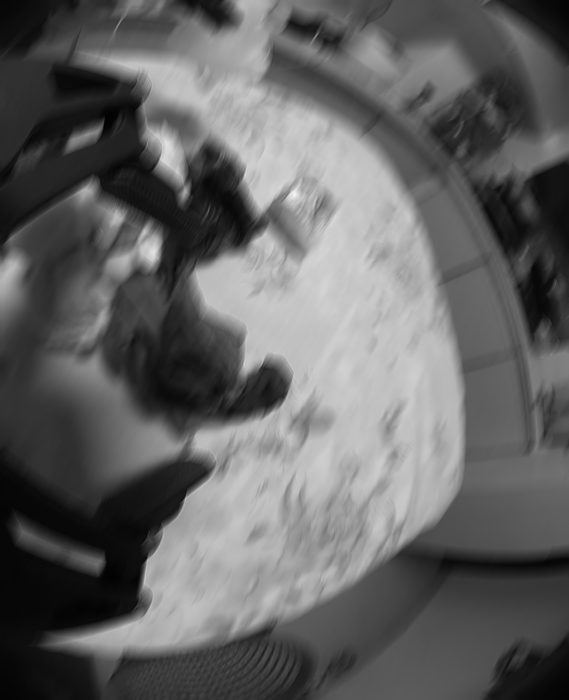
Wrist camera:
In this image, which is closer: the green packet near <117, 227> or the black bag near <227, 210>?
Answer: the green packet
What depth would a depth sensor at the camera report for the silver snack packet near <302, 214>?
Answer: about 19.0 centimetres
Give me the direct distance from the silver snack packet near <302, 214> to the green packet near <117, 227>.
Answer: about 13.4 centimetres
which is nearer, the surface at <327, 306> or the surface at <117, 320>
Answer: the surface at <117, 320>
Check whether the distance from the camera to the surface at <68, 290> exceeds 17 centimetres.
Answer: no
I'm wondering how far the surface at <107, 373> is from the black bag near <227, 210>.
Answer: about 11.6 centimetres
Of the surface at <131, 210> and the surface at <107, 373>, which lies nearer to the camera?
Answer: the surface at <131, 210>
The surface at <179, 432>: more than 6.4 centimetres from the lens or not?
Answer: yes
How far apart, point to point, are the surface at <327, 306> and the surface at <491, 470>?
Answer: about 98.2 centimetres
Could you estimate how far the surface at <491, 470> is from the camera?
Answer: about 67.7 centimetres
